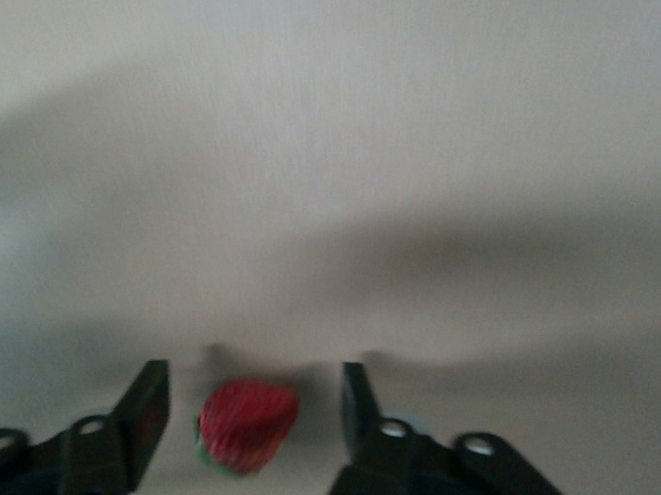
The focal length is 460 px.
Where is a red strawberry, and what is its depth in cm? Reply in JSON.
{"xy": [246, 419], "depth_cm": 16.6}
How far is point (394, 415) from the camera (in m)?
0.169
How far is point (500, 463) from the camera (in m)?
0.098
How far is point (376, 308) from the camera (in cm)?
16.8
